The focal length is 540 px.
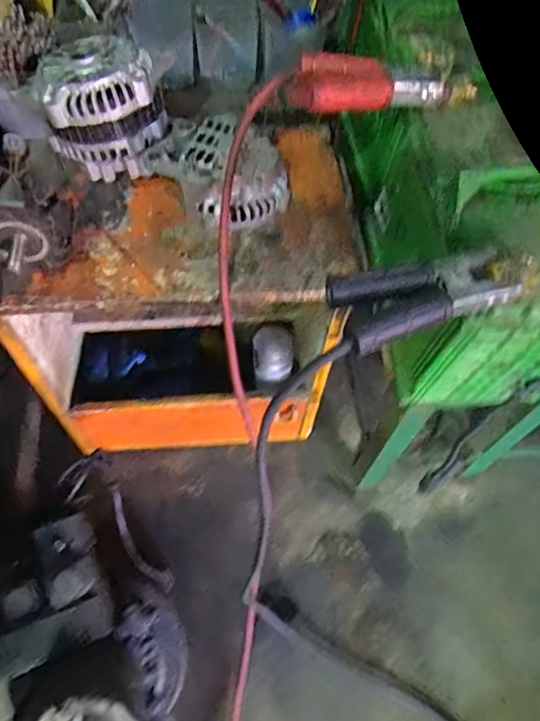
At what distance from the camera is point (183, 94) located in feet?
2.55

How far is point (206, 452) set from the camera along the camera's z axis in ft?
3.28

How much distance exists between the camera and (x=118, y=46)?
59.7 centimetres

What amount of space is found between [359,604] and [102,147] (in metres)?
0.77

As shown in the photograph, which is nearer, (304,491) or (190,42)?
(190,42)

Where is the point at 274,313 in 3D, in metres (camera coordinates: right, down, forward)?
(0.007, -0.081, 0.928)

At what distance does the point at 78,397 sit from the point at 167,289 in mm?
380

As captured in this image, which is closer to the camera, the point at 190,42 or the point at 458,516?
the point at 190,42

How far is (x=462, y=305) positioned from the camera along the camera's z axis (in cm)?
43.7

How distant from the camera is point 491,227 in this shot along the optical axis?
498 mm

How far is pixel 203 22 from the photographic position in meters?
0.70

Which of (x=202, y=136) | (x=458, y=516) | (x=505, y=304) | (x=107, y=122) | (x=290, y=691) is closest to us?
(x=505, y=304)

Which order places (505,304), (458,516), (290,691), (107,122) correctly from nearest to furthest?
(505,304) → (107,122) → (290,691) → (458,516)

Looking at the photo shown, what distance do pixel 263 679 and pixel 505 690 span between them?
37.9cm

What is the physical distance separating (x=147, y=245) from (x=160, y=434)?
0.40 m

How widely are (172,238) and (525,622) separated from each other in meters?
0.82

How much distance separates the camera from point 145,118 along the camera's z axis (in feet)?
1.97

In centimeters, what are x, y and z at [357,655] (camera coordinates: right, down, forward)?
(13.8, 46.5, 84.5)

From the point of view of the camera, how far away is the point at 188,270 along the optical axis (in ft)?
2.04

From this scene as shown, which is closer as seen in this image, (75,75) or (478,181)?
(478,181)

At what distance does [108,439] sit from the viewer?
898 millimetres

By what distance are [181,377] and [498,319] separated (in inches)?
24.37

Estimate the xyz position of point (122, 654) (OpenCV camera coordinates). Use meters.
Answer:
(-0.173, 0.344, 0.626)
